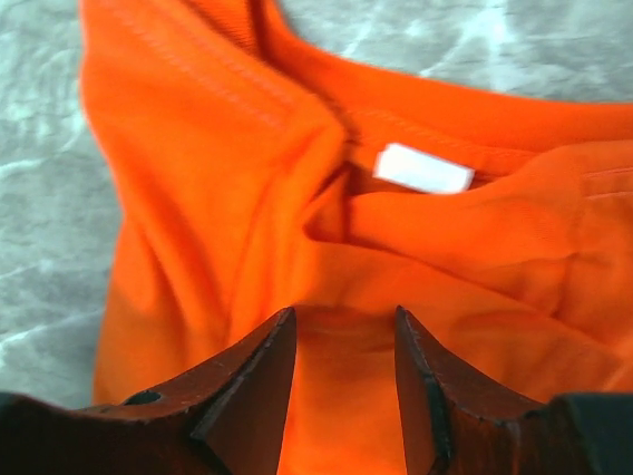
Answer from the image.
To bring the orange cloth at x=558, y=273 over to the white tag, does the robot need to move it down or up in the image?
A. down
B. up
Answer: B
I need the white tag at the orange cloth at x=558, y=273. Do I move it left or right in the picture?
A. left
B. right
Answer: B
Is the white tag narrow enough to fit in a gripper that opens to 0.022 m?
A. Yes
B. No
Answer: A
